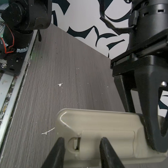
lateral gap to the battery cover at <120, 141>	Right by 1.3 inches.
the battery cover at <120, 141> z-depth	4.0 inches.
